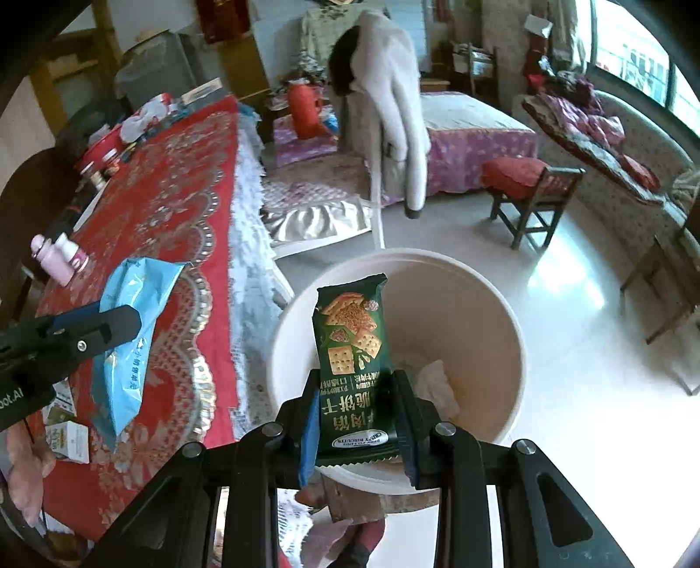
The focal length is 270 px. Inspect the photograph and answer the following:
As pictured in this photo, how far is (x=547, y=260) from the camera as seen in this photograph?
1108 millimetres

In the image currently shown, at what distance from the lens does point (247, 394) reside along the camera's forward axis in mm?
263

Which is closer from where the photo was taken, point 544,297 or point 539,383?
point 539,383

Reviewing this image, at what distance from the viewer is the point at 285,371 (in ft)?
0.913

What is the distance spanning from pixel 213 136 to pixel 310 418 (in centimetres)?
84.1

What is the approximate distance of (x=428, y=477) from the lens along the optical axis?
0.062m

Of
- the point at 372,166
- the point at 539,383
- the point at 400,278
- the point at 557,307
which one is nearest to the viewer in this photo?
the point at 400,278

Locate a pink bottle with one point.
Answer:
[50,258]

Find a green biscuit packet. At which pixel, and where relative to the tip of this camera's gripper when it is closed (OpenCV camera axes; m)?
[352,350], offset (-0.001, -0.020, -0.018)

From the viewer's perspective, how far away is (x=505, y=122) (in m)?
1.116

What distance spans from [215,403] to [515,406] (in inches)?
10.85

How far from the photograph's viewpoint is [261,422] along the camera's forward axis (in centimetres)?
27.1

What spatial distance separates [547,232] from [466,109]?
36.28 inches

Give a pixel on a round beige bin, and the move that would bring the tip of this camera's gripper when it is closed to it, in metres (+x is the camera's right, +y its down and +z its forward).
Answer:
[495, 323], offset (0.160, -0.022, 0.145)

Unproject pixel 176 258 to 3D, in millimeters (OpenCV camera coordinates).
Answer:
(-241, -72, 311)

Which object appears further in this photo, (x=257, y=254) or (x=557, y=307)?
(x=557, y=307)

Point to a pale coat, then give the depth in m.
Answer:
(390, 101), 0.444 m

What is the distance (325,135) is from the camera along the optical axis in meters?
1.122

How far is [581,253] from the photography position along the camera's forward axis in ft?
3.609

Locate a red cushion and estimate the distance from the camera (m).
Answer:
(525,179), 0.889 m

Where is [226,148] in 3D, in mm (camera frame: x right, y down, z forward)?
(-302, -392, 516)

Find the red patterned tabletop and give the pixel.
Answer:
(175, 184)

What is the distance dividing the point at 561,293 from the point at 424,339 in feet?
3.451
